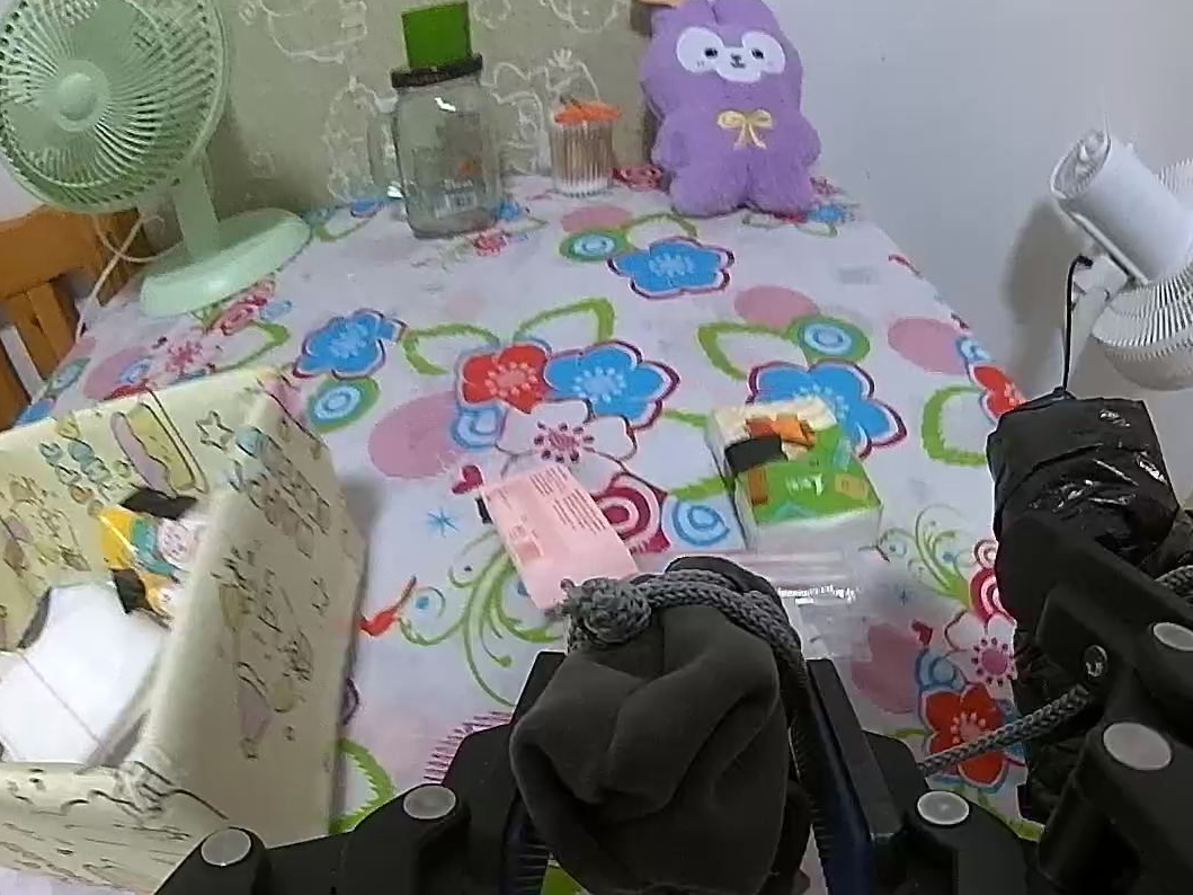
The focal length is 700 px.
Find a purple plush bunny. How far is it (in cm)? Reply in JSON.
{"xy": [737, 140], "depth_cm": 48.3}
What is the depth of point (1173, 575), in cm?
9.1
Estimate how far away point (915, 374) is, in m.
0.365
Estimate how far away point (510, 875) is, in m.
0.069
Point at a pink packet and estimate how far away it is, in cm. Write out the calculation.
Position in the image: (555, 532)
Edges: (509, 553), (599, 509)
Size in the image = sqrt((599 - 509)^2 + (553 - 509)^2) = 100 px
Actual size: about 3.9 cm
Distance from the camera = focal length * actual size / size in the image = 700 * 3.9 / 100 = 27.3 cm
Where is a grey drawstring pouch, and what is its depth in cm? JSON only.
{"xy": [656, 777], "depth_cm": 7.4}
